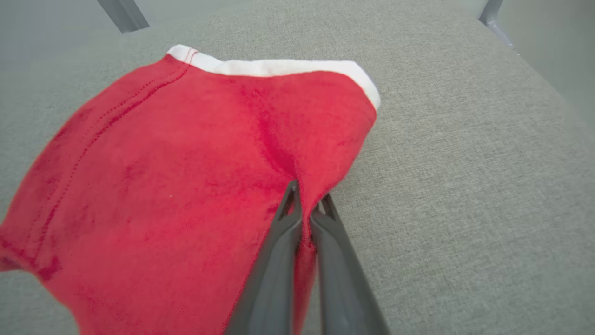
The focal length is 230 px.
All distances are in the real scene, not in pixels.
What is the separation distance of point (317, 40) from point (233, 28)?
91mm

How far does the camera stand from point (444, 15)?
0.772 feet

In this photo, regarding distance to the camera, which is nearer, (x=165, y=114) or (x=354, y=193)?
(x=354, y=193)

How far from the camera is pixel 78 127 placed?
0.171 m

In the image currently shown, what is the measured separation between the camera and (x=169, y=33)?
0.782 feet

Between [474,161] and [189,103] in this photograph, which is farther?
[189,103]

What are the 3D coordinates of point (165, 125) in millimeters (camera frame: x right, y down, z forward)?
(-95, -30, 163)

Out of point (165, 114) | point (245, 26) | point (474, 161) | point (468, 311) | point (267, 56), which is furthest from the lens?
point (245, 26)

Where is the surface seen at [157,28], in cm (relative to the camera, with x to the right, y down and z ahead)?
(-15.4, -15.4, 24.7)

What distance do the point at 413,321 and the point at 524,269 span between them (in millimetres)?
71

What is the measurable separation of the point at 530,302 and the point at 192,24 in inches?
13.85

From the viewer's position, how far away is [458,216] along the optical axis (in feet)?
0.437

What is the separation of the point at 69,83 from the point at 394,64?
0.301m

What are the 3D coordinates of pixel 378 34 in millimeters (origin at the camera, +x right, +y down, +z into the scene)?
(79, -128, 217)

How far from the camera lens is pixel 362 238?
12.9cm

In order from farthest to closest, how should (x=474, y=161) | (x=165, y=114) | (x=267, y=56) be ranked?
(x=267, y=56) → (x=165, y=114) → (x=474, y=161)

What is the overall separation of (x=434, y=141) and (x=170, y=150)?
0.179m

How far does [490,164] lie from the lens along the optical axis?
14.7 centimetres

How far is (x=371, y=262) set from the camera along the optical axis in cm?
12.4

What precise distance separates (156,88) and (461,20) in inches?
11.96

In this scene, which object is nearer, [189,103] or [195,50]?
[189,103]

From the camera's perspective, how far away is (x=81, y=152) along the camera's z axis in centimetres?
16.1

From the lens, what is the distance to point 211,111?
0.167 meters
